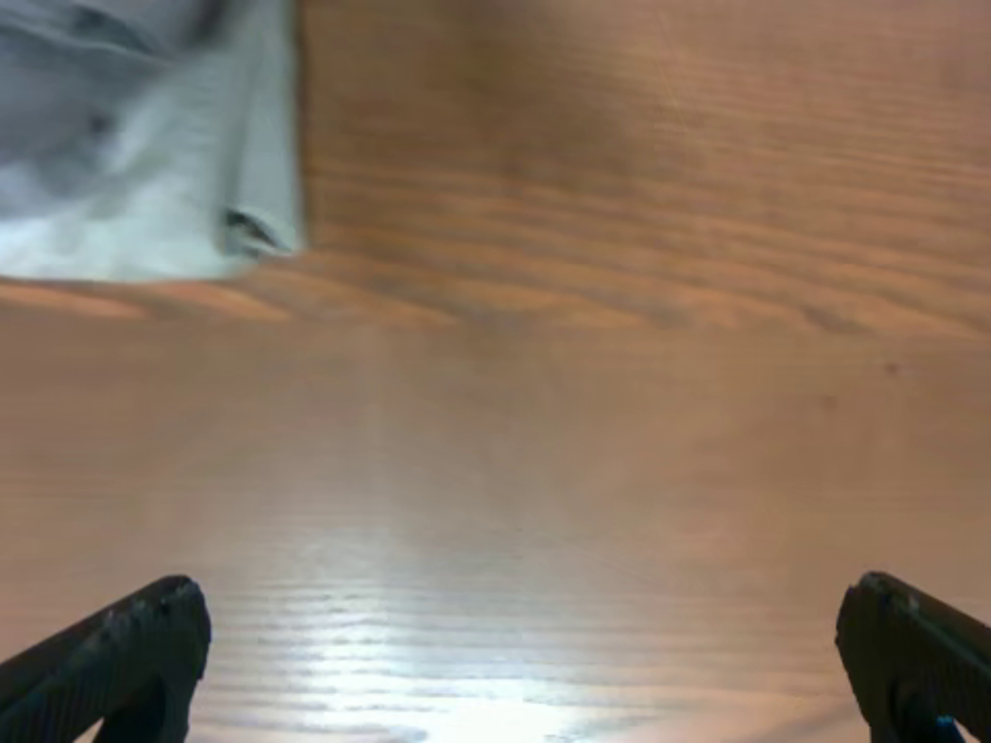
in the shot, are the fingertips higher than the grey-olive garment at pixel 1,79 No.
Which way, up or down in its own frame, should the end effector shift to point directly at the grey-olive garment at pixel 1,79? Go up.
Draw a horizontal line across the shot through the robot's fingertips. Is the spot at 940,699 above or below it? The spot at 940,699 appears below the robot's fingertips in the shot.
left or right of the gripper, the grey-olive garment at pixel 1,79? The grey-olive garment at pixel 1,79? left.
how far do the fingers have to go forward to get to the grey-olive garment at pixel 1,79 13.7 cm more.
